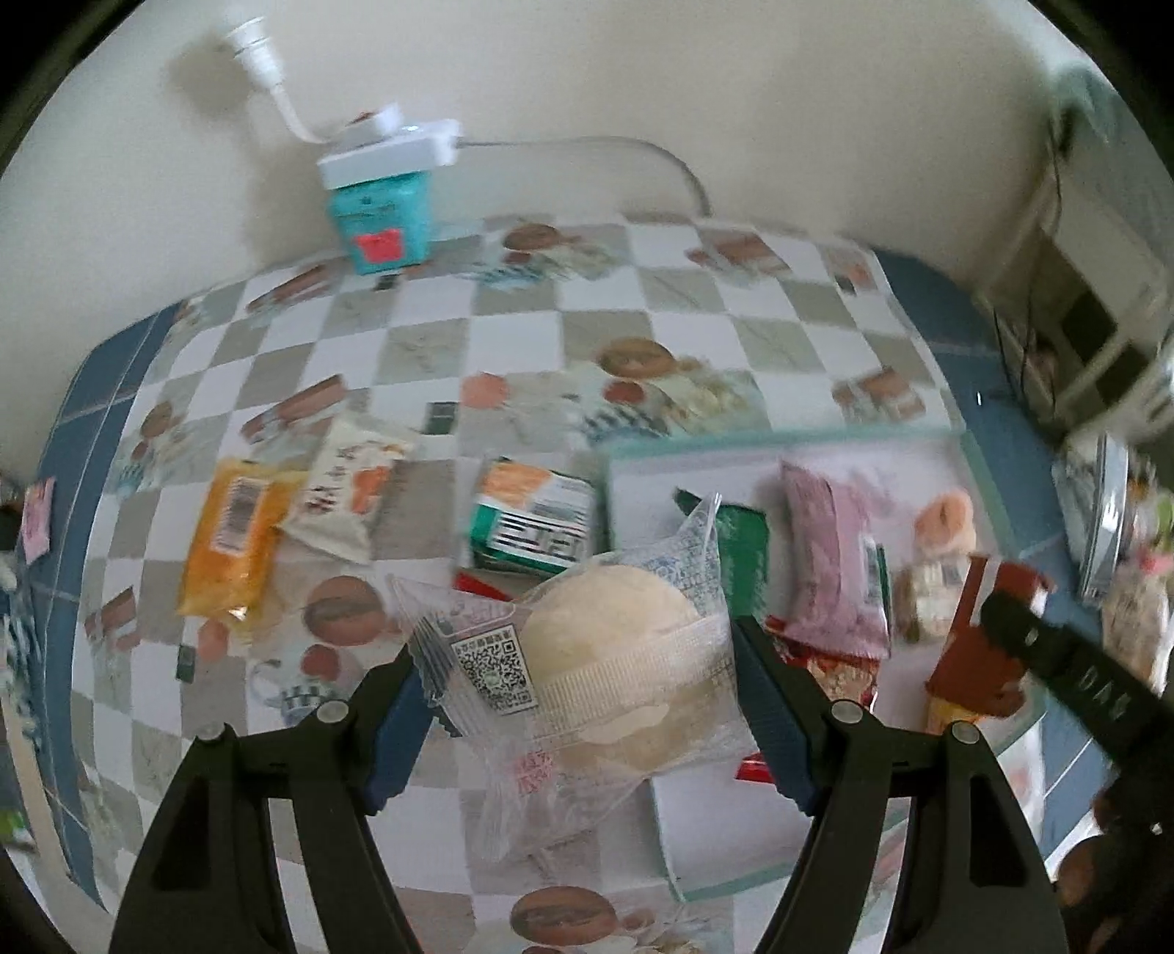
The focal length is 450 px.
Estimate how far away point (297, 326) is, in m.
0.305
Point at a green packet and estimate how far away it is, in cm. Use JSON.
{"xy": [532, 514], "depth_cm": 21.5}
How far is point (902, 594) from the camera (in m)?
0.210
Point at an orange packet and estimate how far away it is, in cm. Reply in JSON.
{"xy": [230, 555], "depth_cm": 18.7}
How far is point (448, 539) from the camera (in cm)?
23.4
